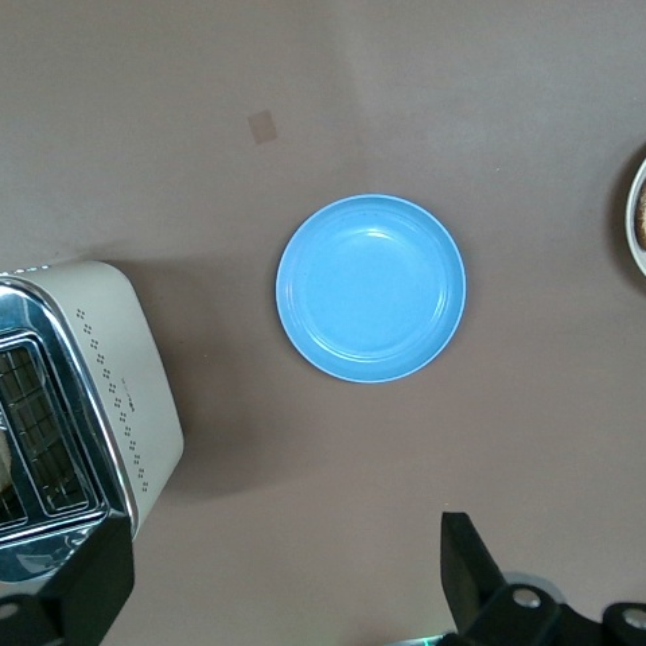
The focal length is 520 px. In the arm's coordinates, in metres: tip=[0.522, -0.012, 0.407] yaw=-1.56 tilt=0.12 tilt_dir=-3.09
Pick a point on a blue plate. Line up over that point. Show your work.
Blue plate: pixel (370, 275)
Where the gripper would land: (311, 306)
Error right in the picture ≈ 0.064 m
Error up in the picture ≈ 0.033 m
Picture right, in the arm's axes = (cos(yaw), sin(yaw)) = (cos(-1.56), sin(-1.56)) = (0.011, -1.000)
Picture up, in the arm's axes = (-sin(yaw), cos(yaw)) = (1.000, 0.011)
Move = error right × picture right + error up × picture up = 0.064 × (0.011, -1.000) + 0.033 × (1.000, 0.011) = (0.034, -0.064) m
Target = tip + move = (0.522, -0.012) + (0.034, -0.064) = (0.556, -0.076) m
Length of the move = √(0.034² + (-0.064)²) = 0.072 m
Lined up to begin with (within 0.02 m)? 0.072 ≥ 0.02, so no
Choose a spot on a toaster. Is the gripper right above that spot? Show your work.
Toaster: pixel (54, 343)
Where the gripper would land: (311, 306)
Error right in the picture ≈ -0.190 m
Error up in the picture ≈ 0.006 m (measured parallel to the ground, though from here the point appears below the landing spot)
Picture right, in the arm's axes = (cos(yaw), sin(yaw)) = (cos(-1.56), sin(-1.56)) = (0.011, -1.000)
Picture up, in the arm's axes = (-sin(yaw), cos(yaw)) = (1.000, 0.011)
Move = error right × picture right + error up × picture up = -0.190 × (0.011, -1.000) + 0.006 × (1.000, 0.011) = (0.004, 0.190) m
Target = tip + move = (0.522, -0.012) + (0.004, 0.190) = (0.526, 0.178) m
Length of the move = √(0.004² + 0.190²) = 0.190 m
Lined up (within 0.02 m)? 0.190 ≥ 0.02, so no
